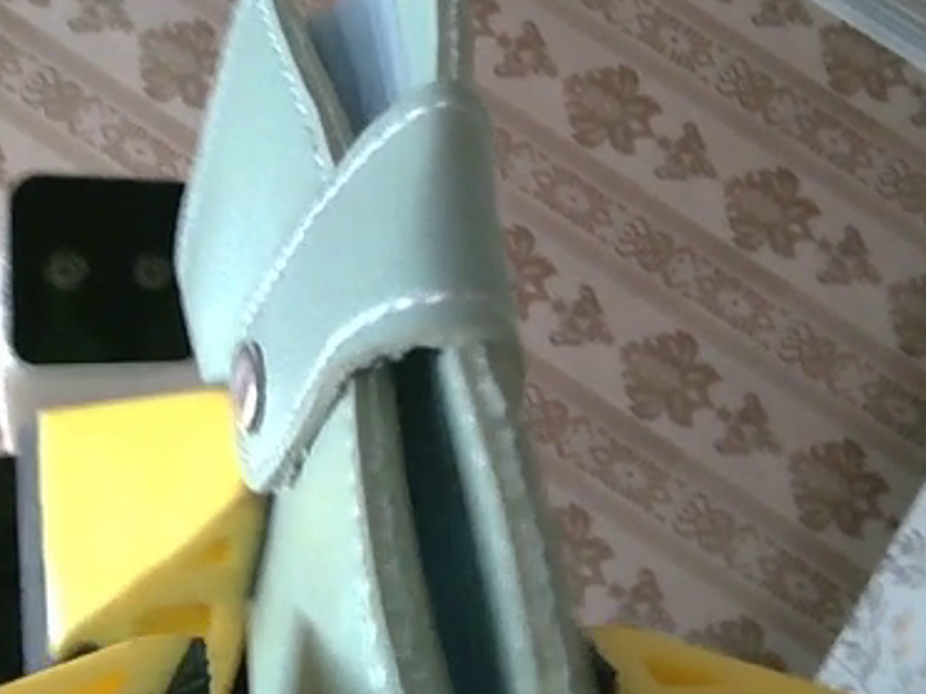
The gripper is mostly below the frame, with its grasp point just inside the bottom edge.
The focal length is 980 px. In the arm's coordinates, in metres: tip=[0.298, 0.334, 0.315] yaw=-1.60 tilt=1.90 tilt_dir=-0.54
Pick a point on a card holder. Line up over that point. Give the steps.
Card holder: pixel (367, 456)
Where the gripper would land: (385, 675)
Error right in the image ≈ 0.015 m
Error up in the image ≈ -0.013 m, ignoring height (the point only appears above the landing spot because of the viewpoint)
Image right, in the arm's axes = (cos(yaw), sin(yaw)) = (cos(-1.60), sin(-1.60)) = (-0.029, -1.000)
Image up, in the arm's axes = (-sin(yaw), cos(yaw)) = (1.000, -0.029)
Move = error right × image right + error up × image up = 0.015 × (-0.029, -1.000) + (-0.013) × (1.000, -0.029) = (-0.013, -0.015) m
New position = tip + move = (0.298, 0.334) + (-0.013, -0.015) = (0.285, 0.319) m
Distance to move = √((-0.013)² + (-0.015)²) = 0.01985 m
Lined up to begin with (within 0.02 m)? 0.01985 < 0.02, so yes
